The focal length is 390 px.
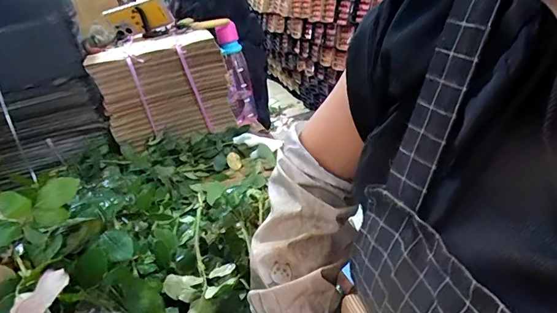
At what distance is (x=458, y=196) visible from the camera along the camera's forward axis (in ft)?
0.687

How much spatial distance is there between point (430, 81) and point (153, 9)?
894 mm

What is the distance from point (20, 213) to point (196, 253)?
20.5 centimetres

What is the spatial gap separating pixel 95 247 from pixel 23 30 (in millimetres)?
514

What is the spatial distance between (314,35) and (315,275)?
96.98 inches

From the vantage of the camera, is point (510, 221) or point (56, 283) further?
point (56, 283)

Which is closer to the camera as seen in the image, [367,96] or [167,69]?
[367,96]

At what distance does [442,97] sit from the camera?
221mm

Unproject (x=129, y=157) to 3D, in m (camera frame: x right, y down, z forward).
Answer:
(-0.348, 0.002, 0.909)

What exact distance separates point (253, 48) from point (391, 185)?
56.91 inches

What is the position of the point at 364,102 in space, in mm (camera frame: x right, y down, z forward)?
(69, -43, 310)

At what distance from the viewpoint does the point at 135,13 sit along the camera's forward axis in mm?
945

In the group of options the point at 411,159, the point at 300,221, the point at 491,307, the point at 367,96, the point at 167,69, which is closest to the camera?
the point at 491,307

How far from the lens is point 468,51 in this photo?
8.21 inches

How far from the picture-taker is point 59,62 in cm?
96.7

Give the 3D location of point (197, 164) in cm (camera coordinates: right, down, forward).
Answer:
(-19.3, 1.8, 92.4)

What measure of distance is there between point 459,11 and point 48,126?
35.11 inches

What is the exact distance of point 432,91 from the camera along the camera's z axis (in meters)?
0.227

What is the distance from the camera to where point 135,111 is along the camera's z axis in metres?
0.897

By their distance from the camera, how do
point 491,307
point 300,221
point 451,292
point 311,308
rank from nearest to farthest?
point 491,307 < point 451,292 < point 311,308 < point 300,221

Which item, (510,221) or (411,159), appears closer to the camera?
(510,221)

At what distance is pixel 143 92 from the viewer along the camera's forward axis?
87.3 centimetres

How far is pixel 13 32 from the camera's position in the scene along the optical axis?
0.752 meters
